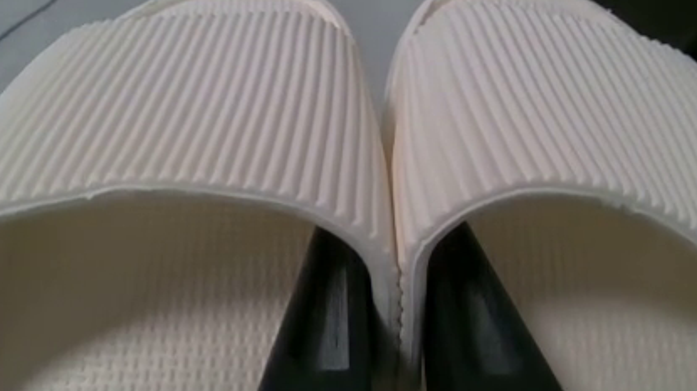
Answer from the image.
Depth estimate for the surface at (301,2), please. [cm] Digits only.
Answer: 17
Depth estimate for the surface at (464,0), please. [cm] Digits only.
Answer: 16
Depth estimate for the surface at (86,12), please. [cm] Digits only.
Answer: 106
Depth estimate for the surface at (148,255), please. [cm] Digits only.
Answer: 12
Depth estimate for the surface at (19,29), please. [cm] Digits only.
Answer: 104
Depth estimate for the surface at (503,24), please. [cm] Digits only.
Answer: 14
